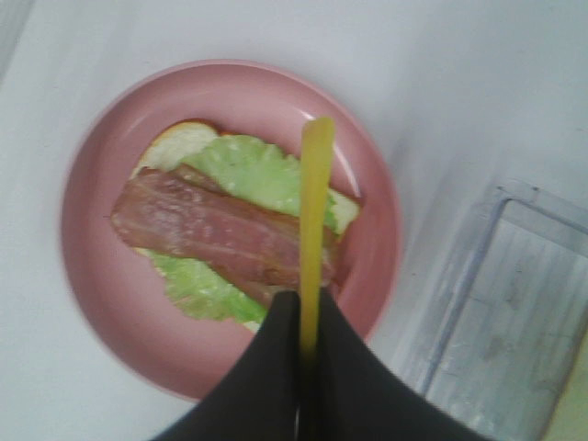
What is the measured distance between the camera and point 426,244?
0.314 metres

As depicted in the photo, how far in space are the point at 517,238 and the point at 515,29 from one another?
142mm

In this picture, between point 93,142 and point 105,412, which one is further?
point 105,412

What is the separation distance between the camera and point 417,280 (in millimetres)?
315

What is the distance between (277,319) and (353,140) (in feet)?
0.674

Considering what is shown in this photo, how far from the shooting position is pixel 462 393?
316mm

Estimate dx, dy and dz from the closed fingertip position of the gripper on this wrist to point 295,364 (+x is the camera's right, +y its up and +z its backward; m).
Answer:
(0.000, 0.000, 0.029)

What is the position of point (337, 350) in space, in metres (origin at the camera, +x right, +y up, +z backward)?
(0.008, -0.028, -0.087)

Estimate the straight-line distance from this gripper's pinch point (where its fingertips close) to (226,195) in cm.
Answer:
16.4

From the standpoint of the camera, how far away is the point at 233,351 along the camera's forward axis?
30.1 centimetres

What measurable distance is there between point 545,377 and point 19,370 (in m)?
0.353

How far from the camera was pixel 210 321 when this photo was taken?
0.305 m

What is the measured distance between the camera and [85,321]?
0.272m

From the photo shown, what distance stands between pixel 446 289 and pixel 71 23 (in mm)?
306

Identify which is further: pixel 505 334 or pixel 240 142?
pixel 505 334

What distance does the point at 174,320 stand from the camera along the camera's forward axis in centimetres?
30.2

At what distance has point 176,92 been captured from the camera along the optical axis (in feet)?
0.949

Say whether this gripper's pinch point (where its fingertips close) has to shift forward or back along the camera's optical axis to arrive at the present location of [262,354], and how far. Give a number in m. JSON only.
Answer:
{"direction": "back", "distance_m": 0.034}

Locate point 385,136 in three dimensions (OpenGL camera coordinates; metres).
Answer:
(0.062, 0.046, -0.313)

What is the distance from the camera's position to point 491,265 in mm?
317

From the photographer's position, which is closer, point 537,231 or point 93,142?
point 93,142

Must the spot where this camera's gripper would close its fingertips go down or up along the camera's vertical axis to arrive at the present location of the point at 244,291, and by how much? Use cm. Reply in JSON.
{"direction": "down", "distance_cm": 2.2}

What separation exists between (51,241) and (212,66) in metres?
0.156

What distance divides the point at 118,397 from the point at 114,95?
20.0 centimetres

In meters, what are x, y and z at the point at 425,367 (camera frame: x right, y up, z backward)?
(0.090, -0.111, -0.315)
